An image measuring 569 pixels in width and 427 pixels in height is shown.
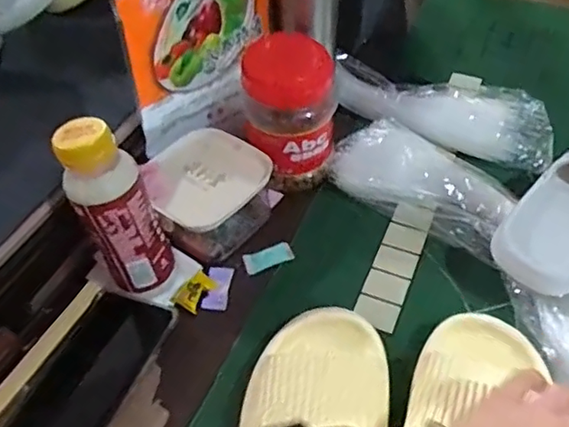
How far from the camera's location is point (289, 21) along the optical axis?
1.969 ft

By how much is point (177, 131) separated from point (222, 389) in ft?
0.851

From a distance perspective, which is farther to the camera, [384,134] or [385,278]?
[384,134]

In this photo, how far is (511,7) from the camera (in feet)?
2.837

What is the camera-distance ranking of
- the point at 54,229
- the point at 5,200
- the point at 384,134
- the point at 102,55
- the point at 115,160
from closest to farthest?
the point at 115,160 < the point at 54,229 < the point at 384,134 < the point at 102,55 < the point at 5,200

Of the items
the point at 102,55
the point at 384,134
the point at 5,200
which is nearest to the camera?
the point at 384,134

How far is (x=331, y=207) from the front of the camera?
22.95 inches

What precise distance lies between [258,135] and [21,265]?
243 millimetres

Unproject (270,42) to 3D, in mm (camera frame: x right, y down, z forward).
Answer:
(-13, -154, 524)

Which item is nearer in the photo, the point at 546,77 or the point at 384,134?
the point at 384,134

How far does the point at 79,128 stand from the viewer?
420mm

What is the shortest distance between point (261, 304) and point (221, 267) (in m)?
0.062

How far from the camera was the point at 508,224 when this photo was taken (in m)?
0.503

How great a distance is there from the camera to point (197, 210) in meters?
0.514

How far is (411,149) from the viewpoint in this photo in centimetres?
58.4

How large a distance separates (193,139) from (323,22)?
0.582ft

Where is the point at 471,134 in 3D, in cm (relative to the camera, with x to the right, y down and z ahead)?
(20.7, -8.8, 63.2)

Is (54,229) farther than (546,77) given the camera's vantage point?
No

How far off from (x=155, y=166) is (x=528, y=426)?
40.0cm

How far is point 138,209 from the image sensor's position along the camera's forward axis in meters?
0.461

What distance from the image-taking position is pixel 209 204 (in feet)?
1.698

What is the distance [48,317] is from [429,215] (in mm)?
368

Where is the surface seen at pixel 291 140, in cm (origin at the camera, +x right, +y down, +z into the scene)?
(0.7, -7.1, 56.7)
